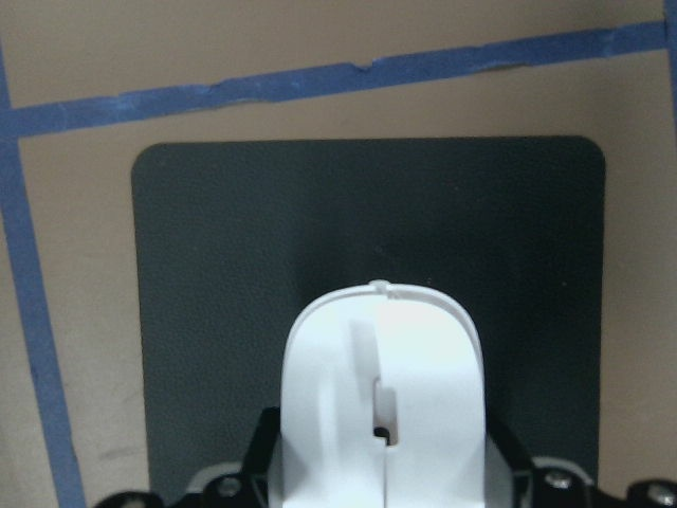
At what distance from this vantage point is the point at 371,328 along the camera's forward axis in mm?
134

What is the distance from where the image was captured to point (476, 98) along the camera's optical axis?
0.569 feet

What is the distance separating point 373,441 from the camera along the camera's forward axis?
0.14 meters

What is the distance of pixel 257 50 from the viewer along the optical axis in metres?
0.17

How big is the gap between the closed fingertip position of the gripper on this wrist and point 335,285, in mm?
51

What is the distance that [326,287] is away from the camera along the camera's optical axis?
17.7 cm

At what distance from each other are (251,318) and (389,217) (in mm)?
61

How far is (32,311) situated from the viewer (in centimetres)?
17.4

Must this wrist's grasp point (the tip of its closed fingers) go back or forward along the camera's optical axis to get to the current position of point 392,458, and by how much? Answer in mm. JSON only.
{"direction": "back", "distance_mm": 24}

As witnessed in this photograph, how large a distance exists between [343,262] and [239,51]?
0.08 metres

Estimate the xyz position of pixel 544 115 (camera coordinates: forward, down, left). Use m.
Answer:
(0.175, -0.049, -0.072)

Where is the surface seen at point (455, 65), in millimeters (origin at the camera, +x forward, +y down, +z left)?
(172, -66, -40)

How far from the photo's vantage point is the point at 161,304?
0.17 meters

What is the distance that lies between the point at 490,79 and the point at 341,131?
5.6 cm

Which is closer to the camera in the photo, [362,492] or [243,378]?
[362,492]

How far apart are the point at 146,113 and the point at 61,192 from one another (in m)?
0.04

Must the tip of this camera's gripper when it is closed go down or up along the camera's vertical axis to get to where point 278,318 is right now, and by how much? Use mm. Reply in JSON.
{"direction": "up", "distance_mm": 35}

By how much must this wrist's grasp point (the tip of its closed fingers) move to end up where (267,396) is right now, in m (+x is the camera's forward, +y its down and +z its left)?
(0.019, -0.006, 0.038)

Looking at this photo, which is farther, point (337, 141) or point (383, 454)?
point (337, 141)

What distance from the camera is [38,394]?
0.18 metres

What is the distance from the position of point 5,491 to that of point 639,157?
0.26 meters

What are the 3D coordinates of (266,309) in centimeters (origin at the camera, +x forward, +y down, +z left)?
(17.7, 2.0, 2.7)

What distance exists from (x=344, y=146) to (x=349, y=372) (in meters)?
0.08

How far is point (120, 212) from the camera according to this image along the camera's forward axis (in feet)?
0.57

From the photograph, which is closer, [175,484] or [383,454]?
[383,454]
